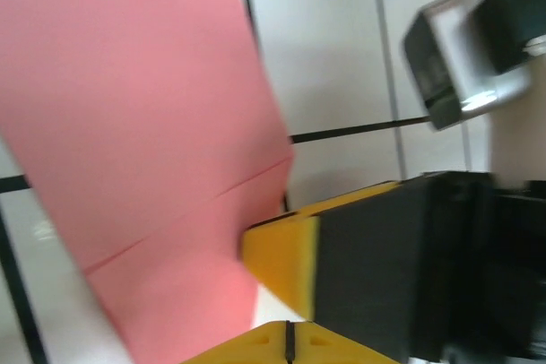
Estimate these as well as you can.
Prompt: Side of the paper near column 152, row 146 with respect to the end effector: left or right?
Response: Left

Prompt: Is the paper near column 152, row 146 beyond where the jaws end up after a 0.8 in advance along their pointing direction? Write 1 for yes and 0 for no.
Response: 1

